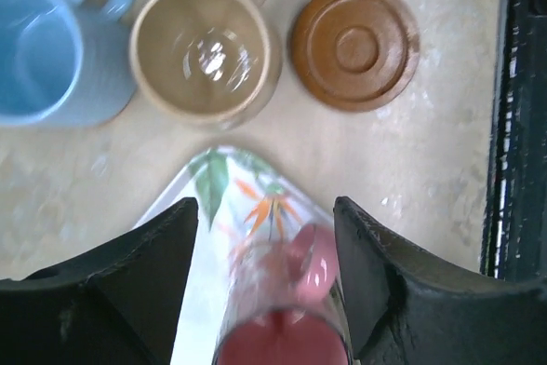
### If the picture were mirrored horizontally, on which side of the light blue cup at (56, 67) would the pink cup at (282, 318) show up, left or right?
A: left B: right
A: left

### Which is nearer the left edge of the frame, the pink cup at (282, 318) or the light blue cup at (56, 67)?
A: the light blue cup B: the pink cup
A: the light blue cup

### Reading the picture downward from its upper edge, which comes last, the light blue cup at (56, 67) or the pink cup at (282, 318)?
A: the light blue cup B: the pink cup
B: the pink cup

